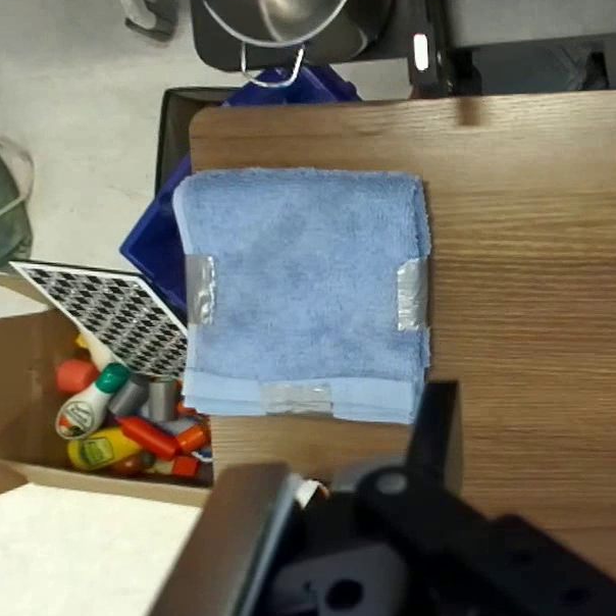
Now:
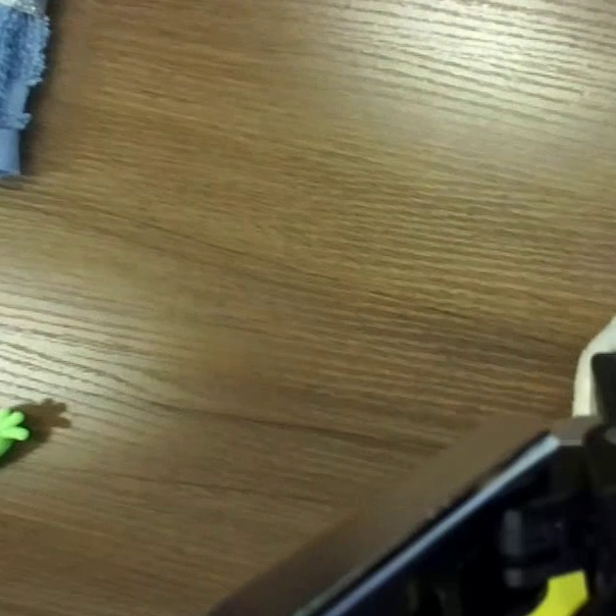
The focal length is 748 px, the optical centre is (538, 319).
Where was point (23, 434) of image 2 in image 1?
hidden
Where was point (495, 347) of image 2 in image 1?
out of view
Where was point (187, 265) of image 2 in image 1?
[531, 448]
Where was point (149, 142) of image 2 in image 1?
[498, 384]
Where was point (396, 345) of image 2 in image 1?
out of view
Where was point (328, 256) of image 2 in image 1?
[614, 430]
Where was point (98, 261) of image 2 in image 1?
[477, 454]
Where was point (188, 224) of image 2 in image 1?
[528, 426]
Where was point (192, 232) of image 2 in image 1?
[531, 429]
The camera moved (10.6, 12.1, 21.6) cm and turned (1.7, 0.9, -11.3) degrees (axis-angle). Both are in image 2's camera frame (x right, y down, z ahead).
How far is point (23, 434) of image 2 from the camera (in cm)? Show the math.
Same point in image 1: hidden, so can't triangulate
Estimated depth ≈ 30.3 cm
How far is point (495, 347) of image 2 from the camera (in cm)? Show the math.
Same point in image 1: out of view, so can't triangulate
Estimated depth ≈ 28.1 cm
